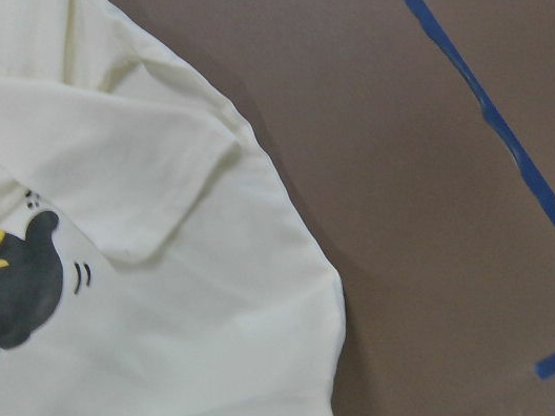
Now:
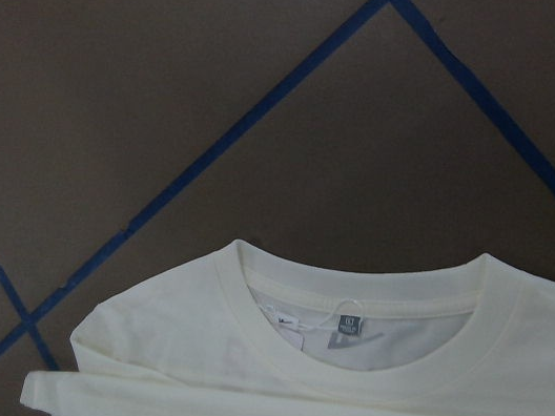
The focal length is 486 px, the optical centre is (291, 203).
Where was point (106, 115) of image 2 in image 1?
out of view
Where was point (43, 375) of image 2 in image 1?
out of view
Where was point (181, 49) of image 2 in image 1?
out of view
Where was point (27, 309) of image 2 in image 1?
out of view
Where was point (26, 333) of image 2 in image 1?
out of view
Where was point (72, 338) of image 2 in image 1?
out of view
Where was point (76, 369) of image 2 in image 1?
out of view
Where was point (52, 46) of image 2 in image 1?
out of view
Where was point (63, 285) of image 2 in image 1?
out of view
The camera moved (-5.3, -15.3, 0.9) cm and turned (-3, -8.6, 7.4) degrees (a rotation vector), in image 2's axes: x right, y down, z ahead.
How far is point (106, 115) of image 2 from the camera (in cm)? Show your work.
Same point in image 1: out of view, so can't triangulate
Depth ≈ 39.2 cm
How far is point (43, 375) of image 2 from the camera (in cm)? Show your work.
Same point in image 1: out of view, so can't triangulate
Depth ≈ 39.6 cm
